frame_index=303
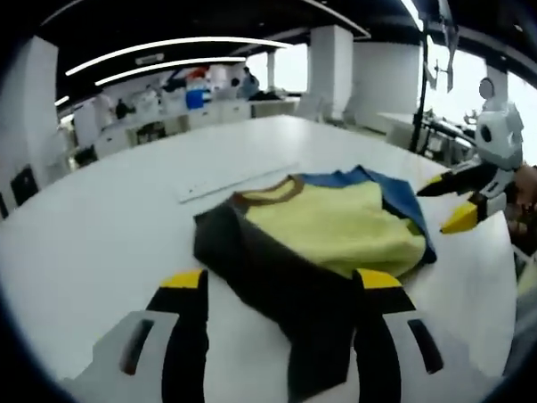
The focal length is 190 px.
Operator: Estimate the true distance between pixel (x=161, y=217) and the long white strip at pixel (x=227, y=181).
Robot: 0.15 metres
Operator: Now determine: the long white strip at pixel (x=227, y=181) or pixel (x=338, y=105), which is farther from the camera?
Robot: pixel (x=338, y=105)
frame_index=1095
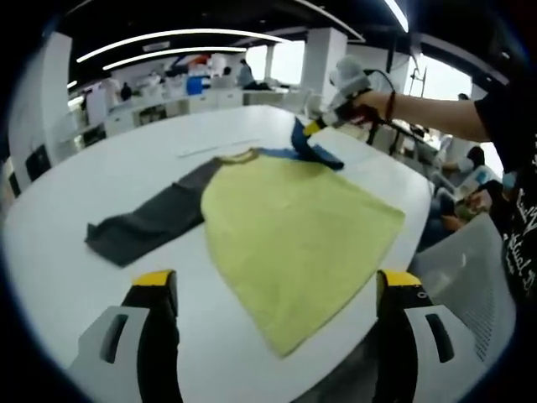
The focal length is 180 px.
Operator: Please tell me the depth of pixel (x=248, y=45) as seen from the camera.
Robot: 4.54 metres
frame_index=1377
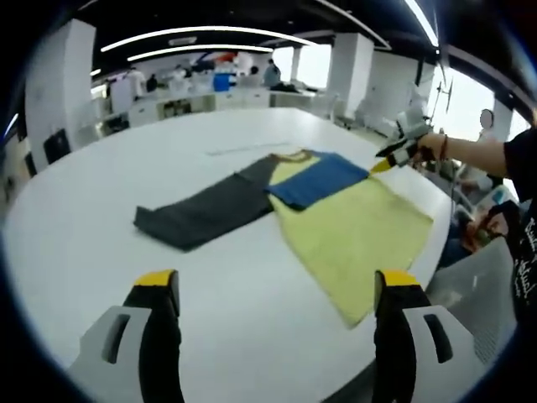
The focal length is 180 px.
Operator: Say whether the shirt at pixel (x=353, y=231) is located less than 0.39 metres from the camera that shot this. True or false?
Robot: true
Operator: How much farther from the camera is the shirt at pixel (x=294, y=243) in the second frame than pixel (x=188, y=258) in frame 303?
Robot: 0.05 metres
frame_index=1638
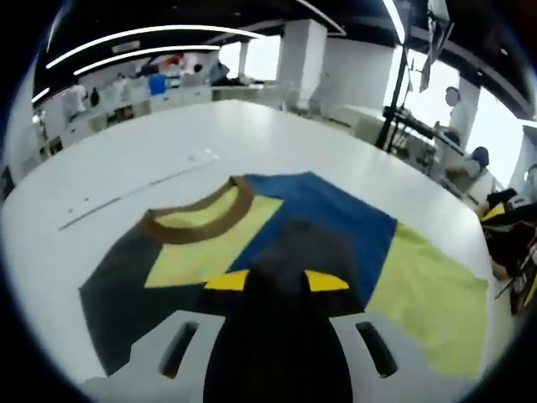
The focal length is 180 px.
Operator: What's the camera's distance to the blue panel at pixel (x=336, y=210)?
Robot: 0.20 metres
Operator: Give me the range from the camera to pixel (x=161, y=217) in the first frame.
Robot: 0.27 metres
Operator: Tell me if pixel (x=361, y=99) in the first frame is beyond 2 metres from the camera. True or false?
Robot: true
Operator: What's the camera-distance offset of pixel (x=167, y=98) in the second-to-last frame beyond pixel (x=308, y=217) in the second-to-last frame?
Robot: 1.33 metres
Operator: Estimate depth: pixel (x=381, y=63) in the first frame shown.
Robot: 3.08 metres
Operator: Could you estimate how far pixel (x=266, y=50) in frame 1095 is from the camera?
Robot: 4.52 metres
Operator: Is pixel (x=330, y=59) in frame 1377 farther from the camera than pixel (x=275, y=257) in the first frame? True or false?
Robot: true
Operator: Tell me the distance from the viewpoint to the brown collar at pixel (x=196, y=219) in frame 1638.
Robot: 0.16 metres
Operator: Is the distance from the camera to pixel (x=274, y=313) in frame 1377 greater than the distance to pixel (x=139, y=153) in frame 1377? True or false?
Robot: false
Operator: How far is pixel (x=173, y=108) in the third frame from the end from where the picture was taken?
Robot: 3.39 metres
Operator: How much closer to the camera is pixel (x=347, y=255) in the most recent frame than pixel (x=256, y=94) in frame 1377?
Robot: 2.05 metres
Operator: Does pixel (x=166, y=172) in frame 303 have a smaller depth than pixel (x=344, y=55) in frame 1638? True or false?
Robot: true
